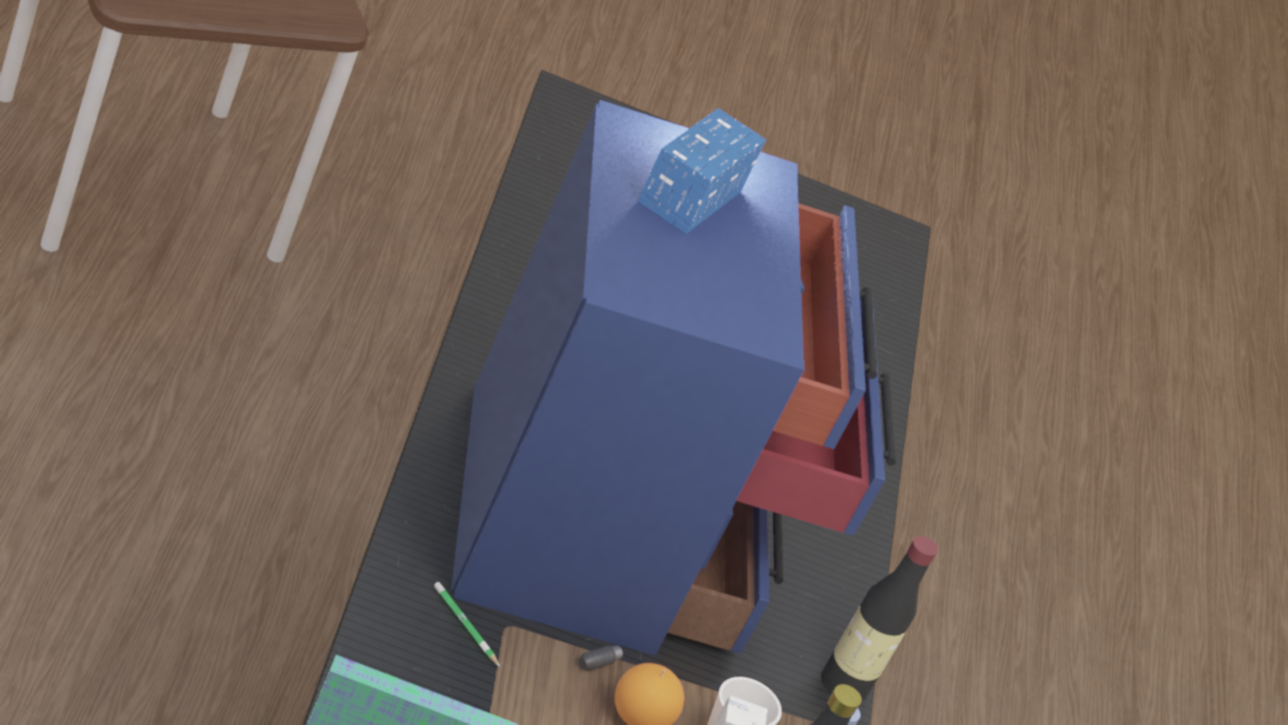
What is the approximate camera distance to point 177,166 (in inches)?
184.12

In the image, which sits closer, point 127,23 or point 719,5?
point 127,23

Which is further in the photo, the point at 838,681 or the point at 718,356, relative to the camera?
the point at 838,681

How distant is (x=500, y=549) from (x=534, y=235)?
729 mm

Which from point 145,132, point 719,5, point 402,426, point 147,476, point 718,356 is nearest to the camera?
point 718,356

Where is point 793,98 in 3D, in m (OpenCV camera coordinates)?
(0.298, -0.526, 5.566)

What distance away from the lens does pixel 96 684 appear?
3.75 meters

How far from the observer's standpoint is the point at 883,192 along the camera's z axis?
5.42 metres

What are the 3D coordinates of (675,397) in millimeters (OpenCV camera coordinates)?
(33, 37, 2925)

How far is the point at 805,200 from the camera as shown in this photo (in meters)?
3.99

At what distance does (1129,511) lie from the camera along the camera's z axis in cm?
491.2

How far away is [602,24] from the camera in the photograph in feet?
18.11

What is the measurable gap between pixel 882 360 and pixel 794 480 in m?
0.76

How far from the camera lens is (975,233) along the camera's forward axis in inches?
213.74

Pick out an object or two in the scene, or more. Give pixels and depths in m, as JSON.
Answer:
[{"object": "pencil", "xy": [465, 622], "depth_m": 3.076}, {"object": "bottle", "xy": [879, 623], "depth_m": 3.138}]

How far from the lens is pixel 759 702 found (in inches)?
120.21

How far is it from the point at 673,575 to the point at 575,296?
1.205ft

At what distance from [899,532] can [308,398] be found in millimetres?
1013
